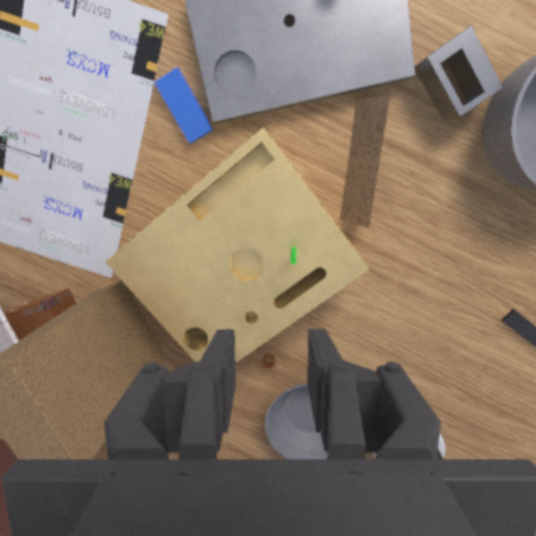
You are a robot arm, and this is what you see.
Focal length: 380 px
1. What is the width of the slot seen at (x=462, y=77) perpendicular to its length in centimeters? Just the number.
2.2
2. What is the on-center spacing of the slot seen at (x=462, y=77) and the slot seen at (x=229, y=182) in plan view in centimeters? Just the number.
23.2
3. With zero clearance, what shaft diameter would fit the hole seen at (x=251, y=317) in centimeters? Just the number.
1.4
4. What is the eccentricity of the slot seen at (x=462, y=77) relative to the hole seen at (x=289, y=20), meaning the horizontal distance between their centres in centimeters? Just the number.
17.0
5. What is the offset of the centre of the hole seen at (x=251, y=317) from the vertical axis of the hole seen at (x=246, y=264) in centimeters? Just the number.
5.6
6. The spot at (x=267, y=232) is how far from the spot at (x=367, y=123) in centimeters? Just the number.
15.2
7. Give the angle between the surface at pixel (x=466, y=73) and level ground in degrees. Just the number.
89
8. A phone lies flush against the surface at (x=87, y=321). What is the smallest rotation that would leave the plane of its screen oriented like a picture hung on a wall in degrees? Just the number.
0
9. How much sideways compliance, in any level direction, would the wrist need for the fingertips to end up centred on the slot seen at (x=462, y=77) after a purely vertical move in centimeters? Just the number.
22.0
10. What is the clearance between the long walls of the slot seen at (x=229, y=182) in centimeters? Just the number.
1.9
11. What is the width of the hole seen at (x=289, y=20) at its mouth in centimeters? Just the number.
1.1
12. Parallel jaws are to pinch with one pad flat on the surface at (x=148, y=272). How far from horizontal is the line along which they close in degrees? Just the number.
90
